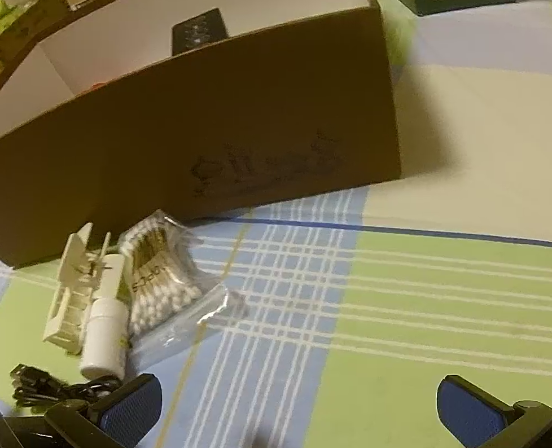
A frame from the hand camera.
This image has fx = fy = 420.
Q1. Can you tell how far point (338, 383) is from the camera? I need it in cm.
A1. 19.4

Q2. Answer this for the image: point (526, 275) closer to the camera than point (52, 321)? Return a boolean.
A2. true

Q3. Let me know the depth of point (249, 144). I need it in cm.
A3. 23.7

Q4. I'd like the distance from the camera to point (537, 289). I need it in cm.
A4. 18.9

